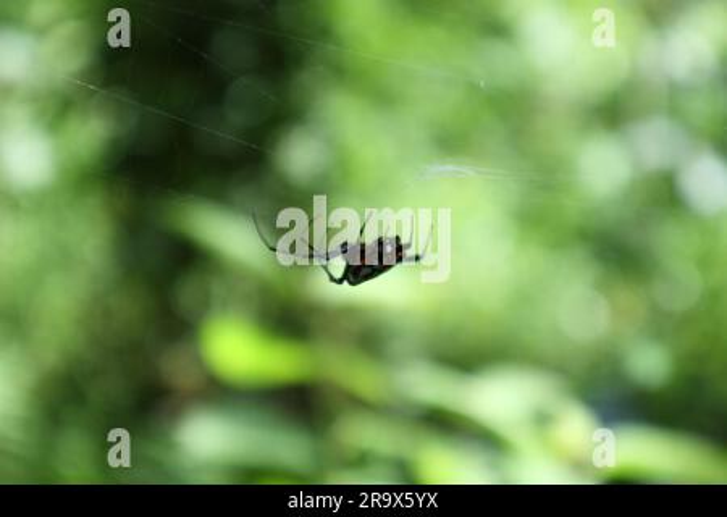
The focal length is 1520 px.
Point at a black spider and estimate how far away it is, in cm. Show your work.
Location: (359, 257)
Edges: (265, 244), (420, 259)
Size in pixels = √((420 - 265)² + (259 - 244)²) = 156 px
Actual size ≈ 1.6 cm
Depth = focal length × actual size / size in pixels = 1520 × 1.6 / 156 = 15.6 cm
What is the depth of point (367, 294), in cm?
18.3
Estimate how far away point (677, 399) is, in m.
0.194
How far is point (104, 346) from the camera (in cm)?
19.5
